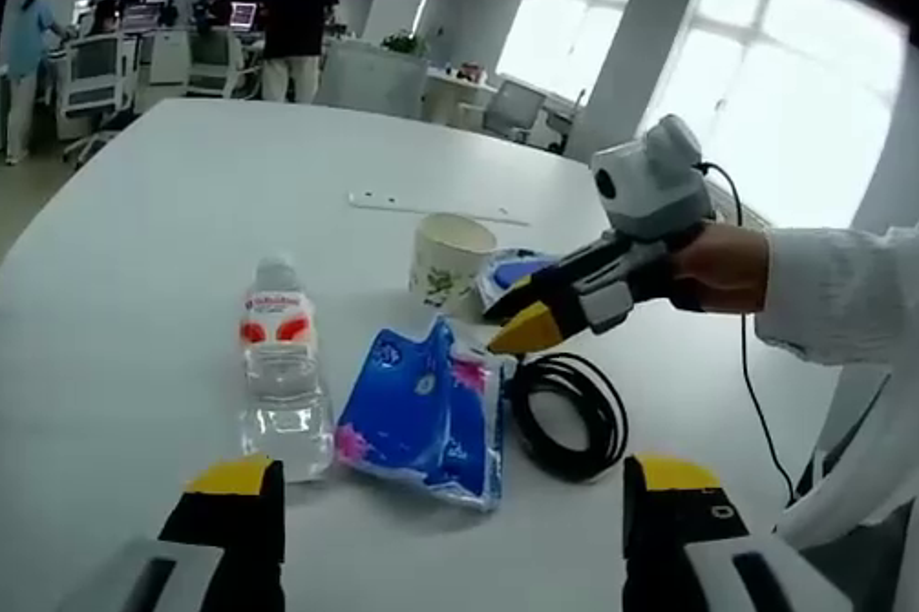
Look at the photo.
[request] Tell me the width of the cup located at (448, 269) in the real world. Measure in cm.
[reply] 5.8
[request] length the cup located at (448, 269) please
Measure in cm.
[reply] 8.9
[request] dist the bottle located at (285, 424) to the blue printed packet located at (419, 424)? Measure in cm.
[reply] 8.8
